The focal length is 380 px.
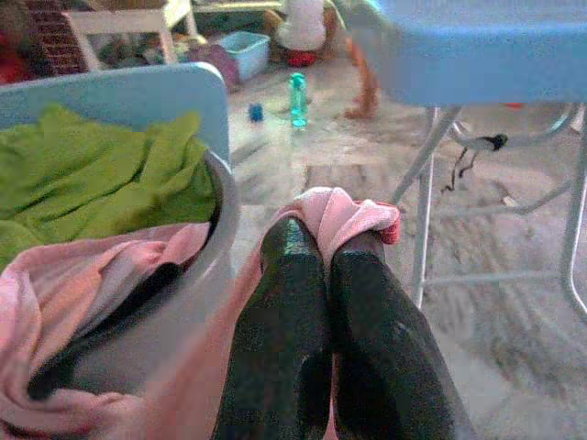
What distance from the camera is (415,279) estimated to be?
0.795m

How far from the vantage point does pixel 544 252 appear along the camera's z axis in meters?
0.989

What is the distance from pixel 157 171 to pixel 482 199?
1.079 metres

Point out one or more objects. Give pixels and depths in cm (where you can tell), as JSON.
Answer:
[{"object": "blue tub", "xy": [243, 50]}, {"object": "grey basket", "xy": [225, 211]}, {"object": "pink garment", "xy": [339, 215], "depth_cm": 8.4}, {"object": "green bottle", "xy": [298, 100]}]

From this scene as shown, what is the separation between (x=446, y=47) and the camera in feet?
0.724

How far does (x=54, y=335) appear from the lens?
0.716 feet

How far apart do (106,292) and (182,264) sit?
0.051 meters

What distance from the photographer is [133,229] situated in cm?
32.5

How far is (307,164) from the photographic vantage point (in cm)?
134.0

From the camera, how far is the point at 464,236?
104.2 centimetres

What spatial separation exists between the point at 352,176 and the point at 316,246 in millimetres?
1229

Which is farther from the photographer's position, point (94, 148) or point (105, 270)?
point (94, 148)

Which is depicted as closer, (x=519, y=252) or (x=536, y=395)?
(x=536, y=395)

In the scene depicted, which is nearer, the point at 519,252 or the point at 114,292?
the point at 114,292

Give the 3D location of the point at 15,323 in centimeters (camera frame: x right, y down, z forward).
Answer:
(-16.5, 6.0, 21.6)

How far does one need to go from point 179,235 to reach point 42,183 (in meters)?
0.162

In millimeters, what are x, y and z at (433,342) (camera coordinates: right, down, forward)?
(23, 21, 63)

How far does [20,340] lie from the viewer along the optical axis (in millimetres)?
211
